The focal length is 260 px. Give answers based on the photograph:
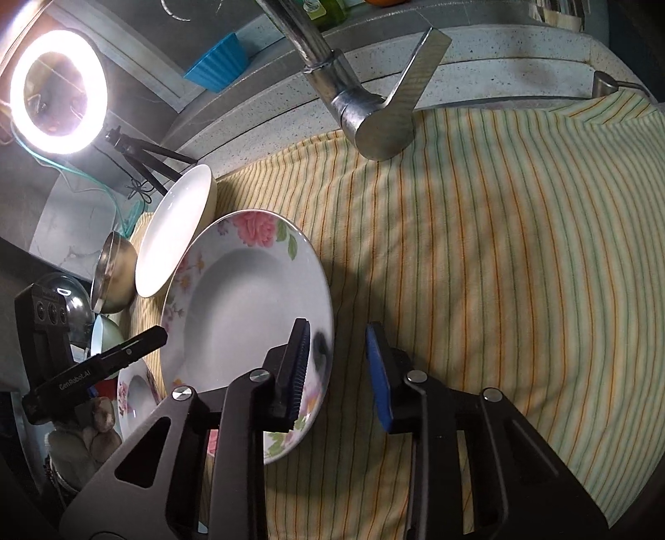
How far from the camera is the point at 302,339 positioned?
103mm

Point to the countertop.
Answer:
(498, 62)

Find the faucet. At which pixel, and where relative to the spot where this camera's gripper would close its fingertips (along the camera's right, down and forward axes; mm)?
(366, 111), offset (20, -132, 12)

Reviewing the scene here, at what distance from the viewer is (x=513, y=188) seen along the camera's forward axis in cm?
12.1

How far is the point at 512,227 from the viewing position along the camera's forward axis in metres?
0.117

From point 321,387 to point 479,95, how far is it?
29.1 centimetres

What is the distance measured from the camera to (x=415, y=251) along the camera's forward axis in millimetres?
143

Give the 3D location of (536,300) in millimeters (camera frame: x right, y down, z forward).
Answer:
(104, 20, 100)

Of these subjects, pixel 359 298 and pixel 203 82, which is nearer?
pixel 359 298

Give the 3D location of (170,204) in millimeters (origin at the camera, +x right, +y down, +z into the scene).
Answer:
(-238, -83, 313)

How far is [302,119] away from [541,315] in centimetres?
34.3

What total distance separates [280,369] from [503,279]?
0.116 metres

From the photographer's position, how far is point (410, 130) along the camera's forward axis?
155 mm

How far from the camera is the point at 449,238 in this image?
13.5cm

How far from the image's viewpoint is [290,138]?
0.307 metres

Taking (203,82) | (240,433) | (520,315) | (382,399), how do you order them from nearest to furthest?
(240,433) < (382,399) < (520,315) < (203,82)

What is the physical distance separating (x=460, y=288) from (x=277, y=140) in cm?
30.5

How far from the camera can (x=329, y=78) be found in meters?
0.156

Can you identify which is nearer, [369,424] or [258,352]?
[369,424]
